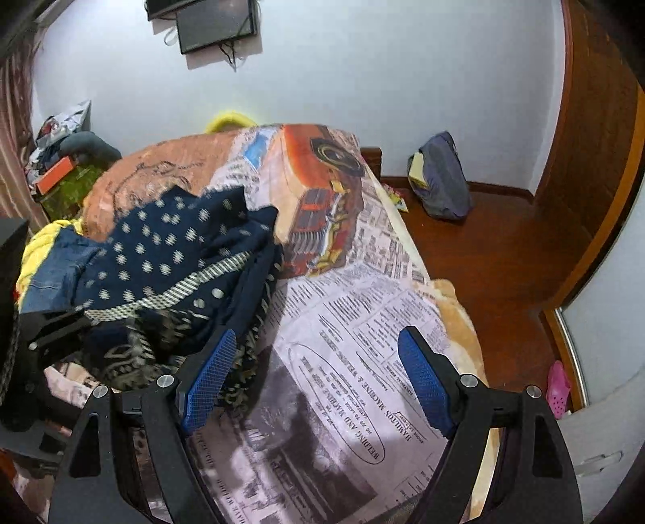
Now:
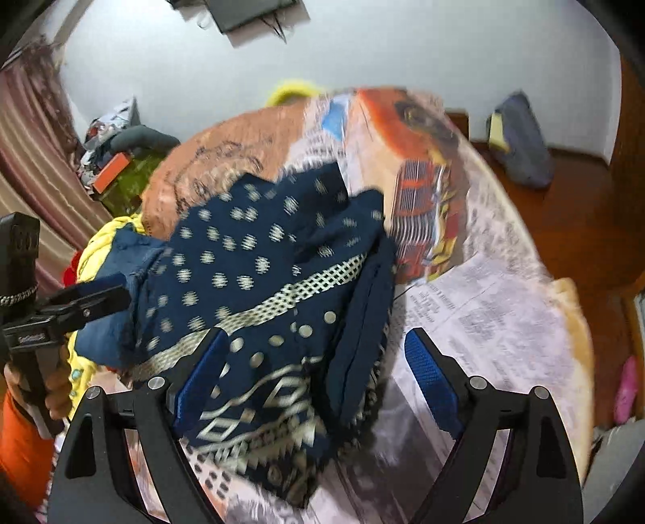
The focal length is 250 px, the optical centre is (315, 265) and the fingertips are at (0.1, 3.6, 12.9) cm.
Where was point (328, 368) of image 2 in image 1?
[213, 331]
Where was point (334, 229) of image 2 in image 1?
[232, 237]
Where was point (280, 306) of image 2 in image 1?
[187, 287]
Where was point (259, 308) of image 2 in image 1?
[173, 289]
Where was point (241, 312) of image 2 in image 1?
[160, 292]
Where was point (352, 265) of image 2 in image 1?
[239, 259]
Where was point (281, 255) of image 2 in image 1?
[192, 251]
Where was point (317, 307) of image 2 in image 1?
[210, 288]
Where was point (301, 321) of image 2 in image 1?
[197, 297]
